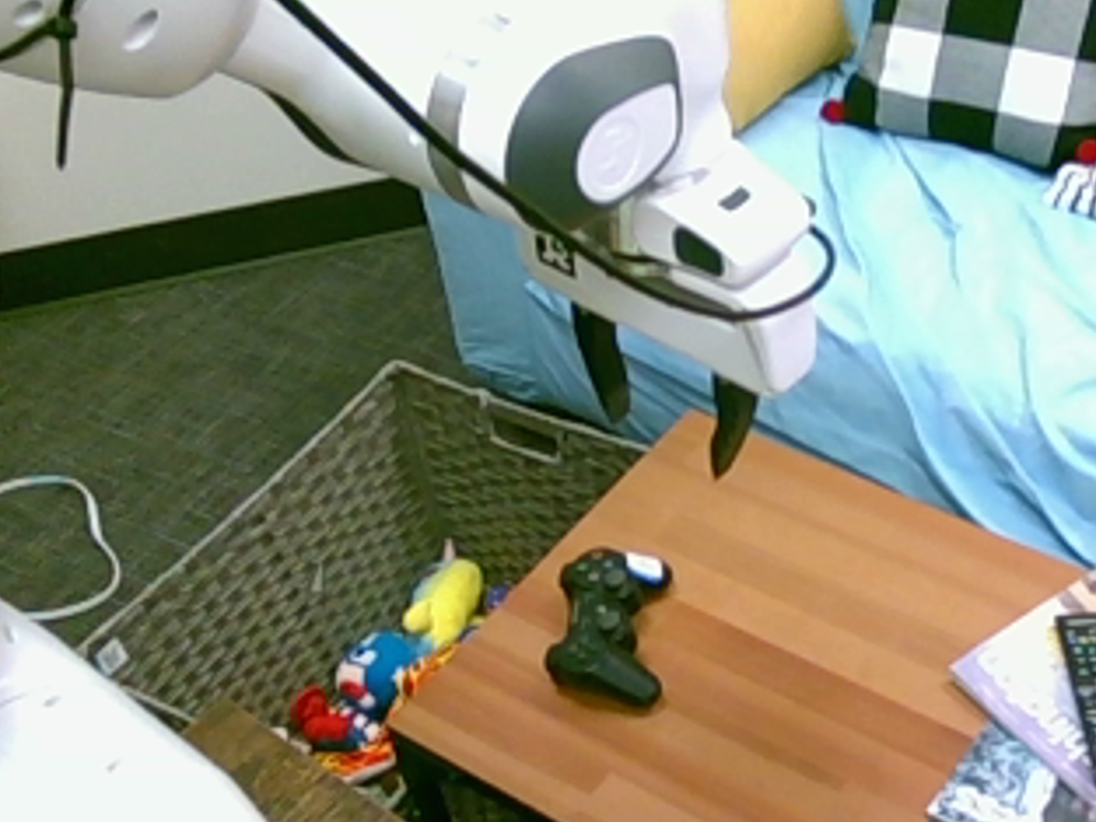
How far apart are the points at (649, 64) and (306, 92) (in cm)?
15.7
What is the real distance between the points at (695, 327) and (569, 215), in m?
0.17
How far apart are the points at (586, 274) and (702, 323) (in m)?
0.09
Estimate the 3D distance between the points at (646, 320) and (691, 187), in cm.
11.1
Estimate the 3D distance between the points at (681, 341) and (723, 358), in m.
0.03
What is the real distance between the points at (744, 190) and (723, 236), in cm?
3.7
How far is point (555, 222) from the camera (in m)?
0.66
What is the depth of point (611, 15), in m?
0.65
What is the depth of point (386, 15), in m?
0.67
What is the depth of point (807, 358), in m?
0.81
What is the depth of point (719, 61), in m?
0.72
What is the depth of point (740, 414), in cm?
87.2
